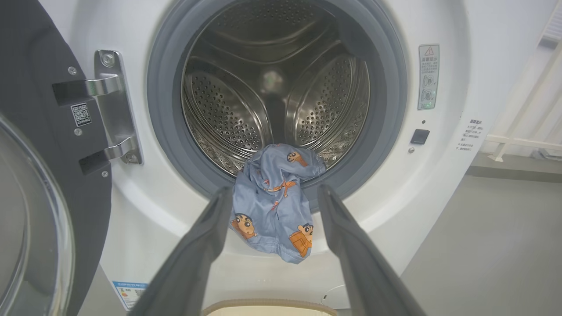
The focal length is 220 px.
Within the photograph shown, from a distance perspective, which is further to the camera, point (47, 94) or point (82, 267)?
point (82, 267)

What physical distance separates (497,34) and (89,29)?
0.44 meters

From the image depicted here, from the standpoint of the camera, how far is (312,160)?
393 mm

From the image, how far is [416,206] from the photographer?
34.0 cm

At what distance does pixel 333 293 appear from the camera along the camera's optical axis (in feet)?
1.44

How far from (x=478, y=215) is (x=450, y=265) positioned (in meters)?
0.38

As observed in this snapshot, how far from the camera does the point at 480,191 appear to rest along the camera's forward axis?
40.38 inches

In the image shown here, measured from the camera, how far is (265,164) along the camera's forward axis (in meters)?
0.38

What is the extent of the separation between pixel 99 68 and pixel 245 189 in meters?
0.23

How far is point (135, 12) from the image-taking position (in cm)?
20.7

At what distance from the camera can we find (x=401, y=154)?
314 mm

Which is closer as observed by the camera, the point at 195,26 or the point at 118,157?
the point at 195,26

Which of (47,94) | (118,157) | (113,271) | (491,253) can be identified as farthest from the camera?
(491,253)

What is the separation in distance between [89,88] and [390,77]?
0.33 metres

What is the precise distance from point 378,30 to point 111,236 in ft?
1.50

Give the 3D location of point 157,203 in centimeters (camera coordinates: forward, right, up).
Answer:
(31.7, -18.2, -7.4)

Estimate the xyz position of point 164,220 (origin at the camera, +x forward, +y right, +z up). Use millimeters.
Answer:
(321, -173, -99)

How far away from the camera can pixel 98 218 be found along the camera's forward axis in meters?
0.23

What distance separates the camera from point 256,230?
0.33 metres

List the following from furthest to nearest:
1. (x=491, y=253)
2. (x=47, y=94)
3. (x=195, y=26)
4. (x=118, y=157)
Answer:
(x=491, y=253), (x=118, y=157), (x=195, y=26), (x=47, y=94)

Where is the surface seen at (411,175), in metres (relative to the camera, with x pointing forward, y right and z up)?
(0.331, 0.205, -0.033)

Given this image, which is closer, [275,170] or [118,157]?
[118,157]

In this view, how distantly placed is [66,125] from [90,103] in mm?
30
